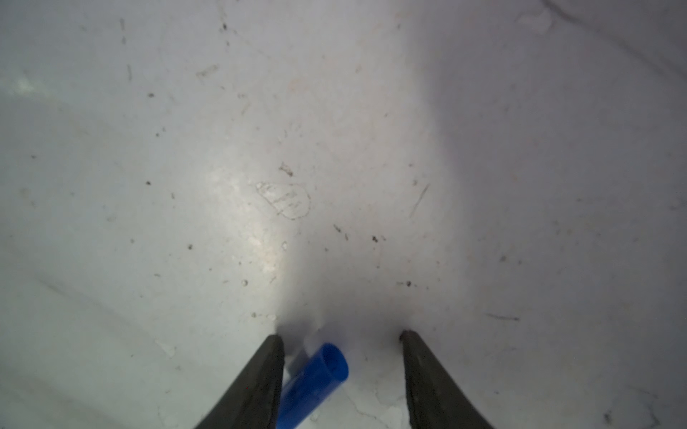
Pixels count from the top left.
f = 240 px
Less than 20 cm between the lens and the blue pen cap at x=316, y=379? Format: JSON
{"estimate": true}
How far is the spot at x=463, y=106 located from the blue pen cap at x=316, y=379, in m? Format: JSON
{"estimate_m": 0.103}
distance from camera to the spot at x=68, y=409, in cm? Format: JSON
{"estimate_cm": 10.4}
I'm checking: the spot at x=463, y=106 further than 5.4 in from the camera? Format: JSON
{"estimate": false}
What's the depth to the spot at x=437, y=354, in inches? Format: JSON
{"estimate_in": 3.8}
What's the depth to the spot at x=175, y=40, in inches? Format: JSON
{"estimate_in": 3.0}
